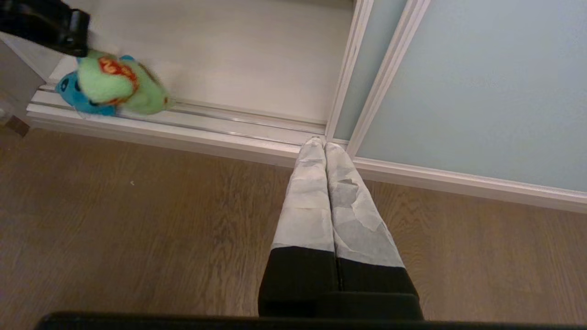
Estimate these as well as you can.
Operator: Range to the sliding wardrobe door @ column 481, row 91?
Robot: Close to 48.3 centimetres.
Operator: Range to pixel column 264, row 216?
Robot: Close to 77.2 centimetres.
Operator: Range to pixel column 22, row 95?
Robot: Close to 75.6 centimetres.
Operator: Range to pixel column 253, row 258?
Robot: Close to 72.4 centimetres.
